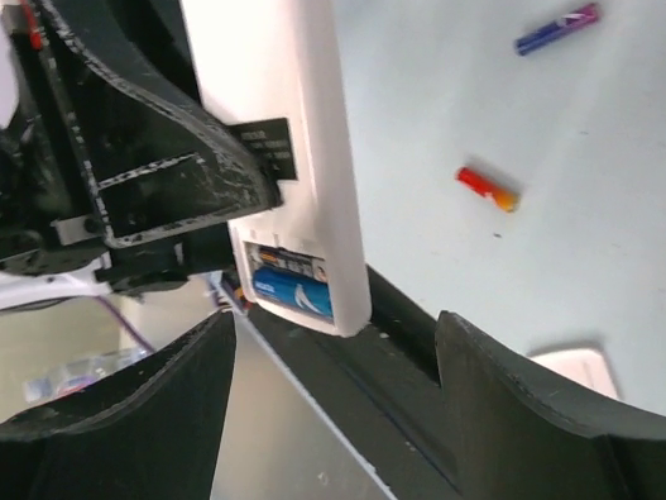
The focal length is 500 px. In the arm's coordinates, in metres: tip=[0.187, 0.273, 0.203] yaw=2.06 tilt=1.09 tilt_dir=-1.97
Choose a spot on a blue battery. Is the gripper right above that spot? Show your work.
Blue battery: at (297, 296)
Where the gripper would land: (335, 318)
Gap right in the image: about -0.011 m
Gap up in the image: about 0.006 m
Image right, in the arm's axes = (cos(yaw), sin(yaw)) = (cos(2.06), sin(2.06)) = (-0.470, 0.883)
Image up, in the arm's axes = (-sin(yaw), cos(yaw)) = (-0.883, -0.470)
Move = gap right * image right + gap up * image up = -0.011 * (-0.470, 0.883) + 0.006 * (-0.883, -0.470) = (0.000, -0.013) m
Target = tip + move = (0.187, 0.273) + (0.000, -0.013) = (0.187, 0.260) m
Length of the move = sqrt(0.000^2 + (-0.013)^2) = 0.013 m
Lined up (within 0.02 m)? 0.013 < 0.02, so yes
